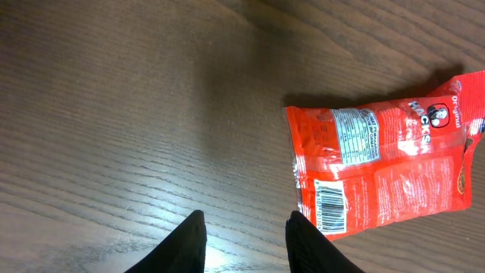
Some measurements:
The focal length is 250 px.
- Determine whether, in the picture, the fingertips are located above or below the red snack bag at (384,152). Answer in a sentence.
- The fingertips appear below the red snack bag at (384,152) in the picture.
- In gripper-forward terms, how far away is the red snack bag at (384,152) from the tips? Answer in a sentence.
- The forward distance from the fingertips along the gripper's axis to the red snack bag at (384,152) is 9 centimetres.
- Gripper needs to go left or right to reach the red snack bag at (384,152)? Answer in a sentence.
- Aligning the TCP with the red snack bag at (384,152) requires a shift to the right.
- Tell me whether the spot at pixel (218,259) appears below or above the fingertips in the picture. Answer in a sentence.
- In the picture, the spot at pixel (218,259) is below the fingertips.
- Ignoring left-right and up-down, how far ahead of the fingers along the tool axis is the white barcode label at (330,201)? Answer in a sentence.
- In the gripper's forward direction, the gap from the tips to the white barcode label at (330,201) measures 7 centimetres.
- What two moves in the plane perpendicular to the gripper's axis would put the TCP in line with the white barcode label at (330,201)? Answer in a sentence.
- Move the gripper 6 centimetres to the right and 5 centimetres down.
